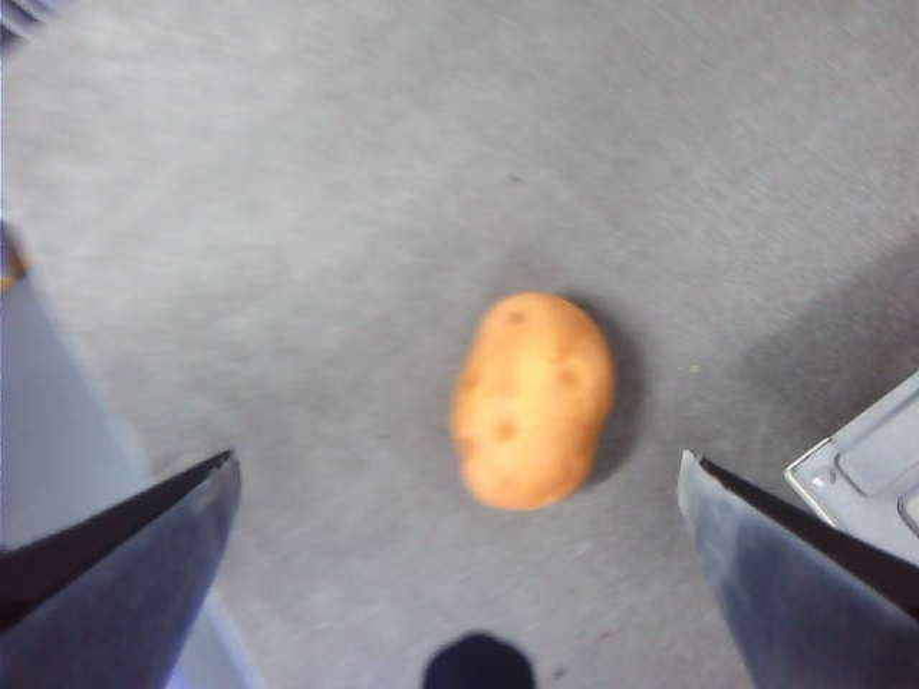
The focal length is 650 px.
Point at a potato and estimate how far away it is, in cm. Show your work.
Pixel: (534, 394)
Opposite edges: (497, 507), (565, 300)
Span in pixels = sqrt((565 - 497)**2 + (507 - 300)**2) = 218 px
True span ~ 9.0 cm
Depth = focal length * true span / span in pixels = 650 * 9.0 / 218 = 26.8 cm
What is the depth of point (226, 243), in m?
0.369
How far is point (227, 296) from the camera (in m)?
0.361
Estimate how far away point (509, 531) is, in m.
0.293
